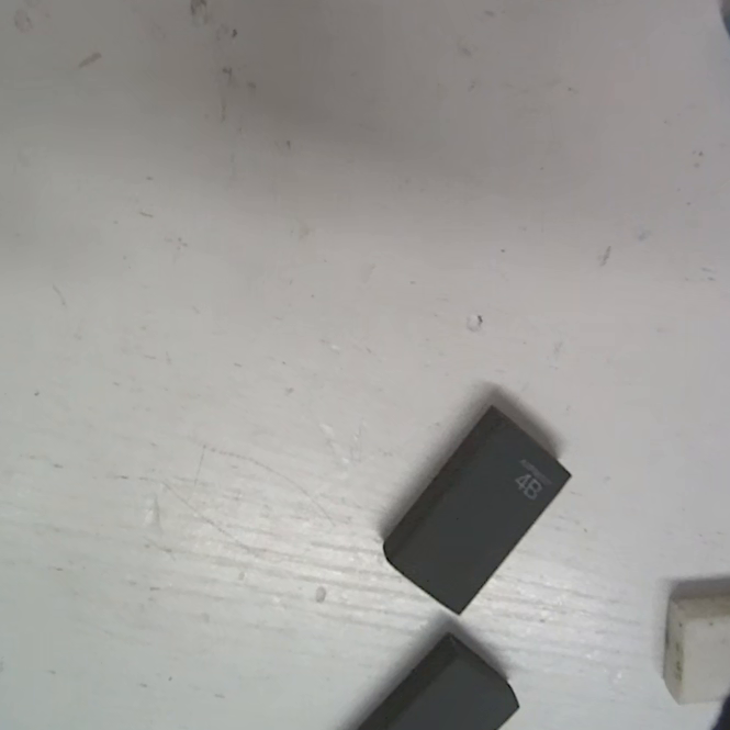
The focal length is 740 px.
At a 2 in opening, is the dark eraser at (496, 483) narrow enough for the gripper fingers?
1) No
2) Yes

2) Yes

Which way, right or left, should the dark eraser at (496, 483) be shifted to be centred horizontally in the image?
1) right
2) left

2) left

